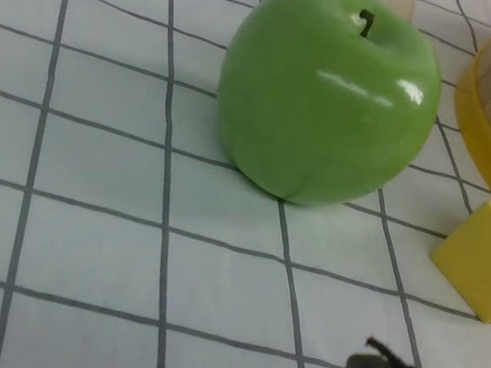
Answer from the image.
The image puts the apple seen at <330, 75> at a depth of 26 cm.
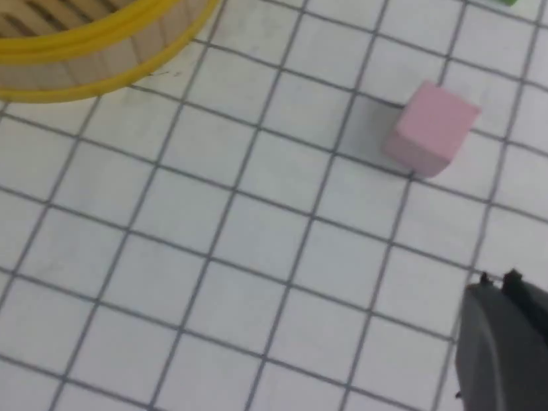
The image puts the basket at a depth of 29 cm.
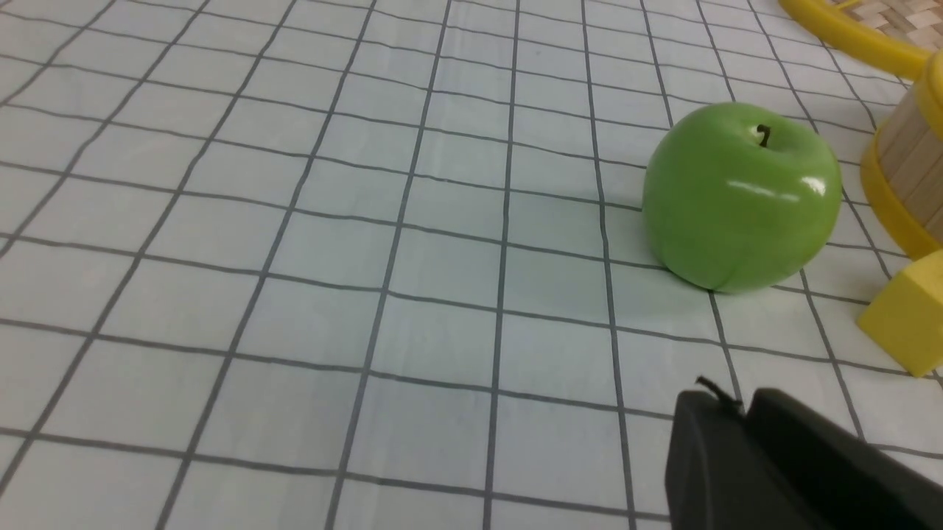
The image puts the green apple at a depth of 26 cm.
